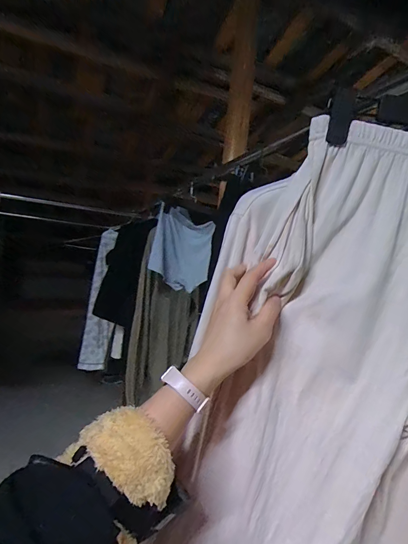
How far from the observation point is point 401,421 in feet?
1.20

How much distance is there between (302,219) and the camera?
0.39 meters

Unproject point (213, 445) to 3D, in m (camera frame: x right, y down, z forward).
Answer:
(0.013, 0.223, 0.416)

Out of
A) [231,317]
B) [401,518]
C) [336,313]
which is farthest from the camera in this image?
[401,518]

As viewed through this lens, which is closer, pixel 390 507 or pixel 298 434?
pixel 298 434

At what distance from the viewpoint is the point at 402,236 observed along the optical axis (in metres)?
0.38

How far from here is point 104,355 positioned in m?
2.19

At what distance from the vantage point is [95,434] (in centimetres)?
29.6

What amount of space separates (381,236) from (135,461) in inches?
13.97

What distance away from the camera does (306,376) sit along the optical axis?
16.01 inches

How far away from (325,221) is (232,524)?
0.39 m

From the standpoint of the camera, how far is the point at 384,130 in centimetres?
37.9

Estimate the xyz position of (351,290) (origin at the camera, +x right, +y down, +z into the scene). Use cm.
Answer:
(17.8, 2.2, 39.1)

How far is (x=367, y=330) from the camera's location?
1.281 feet

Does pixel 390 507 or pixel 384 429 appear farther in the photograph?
pixel 390 507

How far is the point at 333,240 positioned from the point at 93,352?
207.5 cm

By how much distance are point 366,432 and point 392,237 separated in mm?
232

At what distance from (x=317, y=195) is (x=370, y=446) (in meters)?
0.30

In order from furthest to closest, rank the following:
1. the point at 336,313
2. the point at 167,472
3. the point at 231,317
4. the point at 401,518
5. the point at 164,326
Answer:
the point at 164,326 > the point at 401,518 > the point at 336,313 > the point at 231,317 > the point at 167,472

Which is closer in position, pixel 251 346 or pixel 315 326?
pixel 251 346

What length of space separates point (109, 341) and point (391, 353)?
2031 mm

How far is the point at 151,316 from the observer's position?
120.3 centimetres

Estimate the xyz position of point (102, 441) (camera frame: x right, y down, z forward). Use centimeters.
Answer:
(-9.1, 15.2, 29.0)
